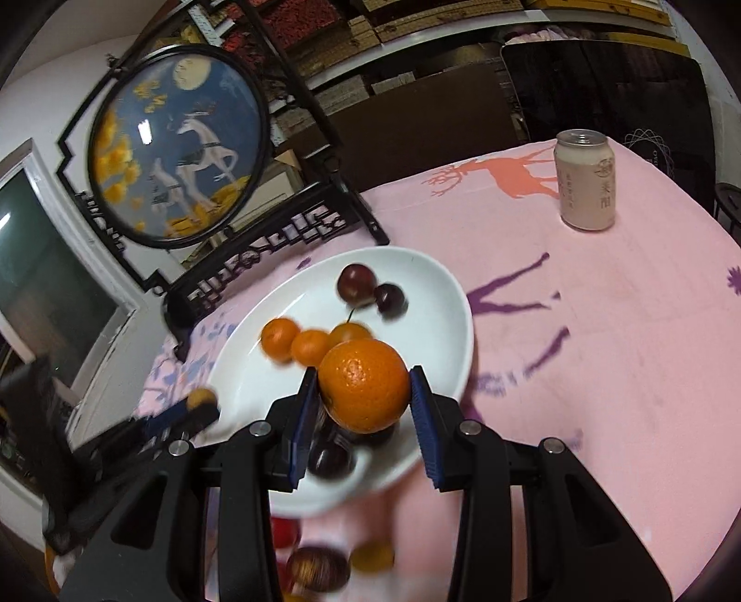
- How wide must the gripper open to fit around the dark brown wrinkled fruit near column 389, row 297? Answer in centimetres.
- roughly 2.5 centimetres
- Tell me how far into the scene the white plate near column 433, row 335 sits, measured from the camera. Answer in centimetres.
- roughly 21.0 centimetres
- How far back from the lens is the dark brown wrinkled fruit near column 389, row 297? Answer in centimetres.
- roughly 23.7 centimetres
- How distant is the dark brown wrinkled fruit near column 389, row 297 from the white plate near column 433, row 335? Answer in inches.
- roughly 2.0 inches
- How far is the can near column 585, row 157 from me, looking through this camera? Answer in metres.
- roughly 0.166 metres
